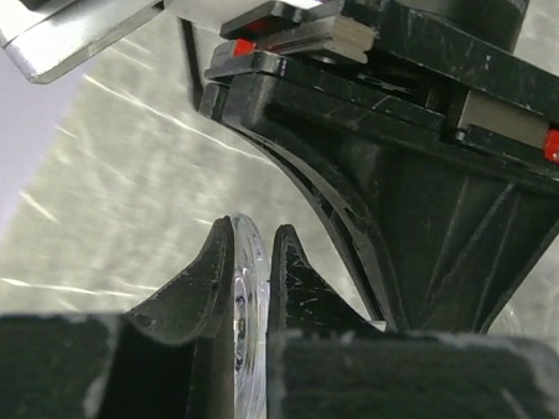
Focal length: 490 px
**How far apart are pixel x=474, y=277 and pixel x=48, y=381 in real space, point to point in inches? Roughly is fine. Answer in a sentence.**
That's roughly 5 in.

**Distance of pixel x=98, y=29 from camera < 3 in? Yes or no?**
No.

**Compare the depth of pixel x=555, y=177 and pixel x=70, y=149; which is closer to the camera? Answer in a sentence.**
Pixel x=555, y=177 sits closer.

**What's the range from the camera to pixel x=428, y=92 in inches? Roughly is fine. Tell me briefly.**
Roughly 5 in.

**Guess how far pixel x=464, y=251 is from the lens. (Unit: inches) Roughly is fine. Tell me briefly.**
Estimated at 5 in.

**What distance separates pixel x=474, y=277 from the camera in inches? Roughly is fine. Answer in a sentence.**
The depth is 6 in.

